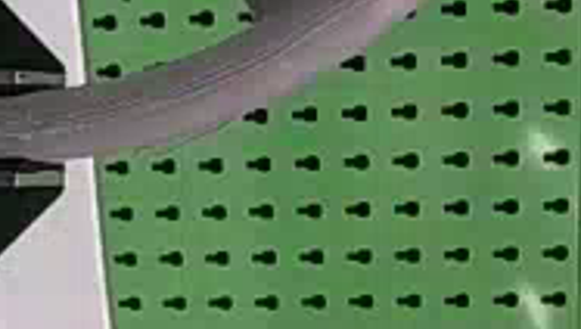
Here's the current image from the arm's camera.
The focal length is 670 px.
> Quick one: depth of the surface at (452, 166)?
66.5 cm
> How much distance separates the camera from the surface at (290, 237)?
70.7 cm
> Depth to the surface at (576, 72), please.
62.6 cm
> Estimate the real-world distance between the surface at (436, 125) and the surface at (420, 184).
6.2 cm
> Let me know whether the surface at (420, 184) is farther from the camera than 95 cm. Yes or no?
No
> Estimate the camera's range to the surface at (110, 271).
74.3 cm
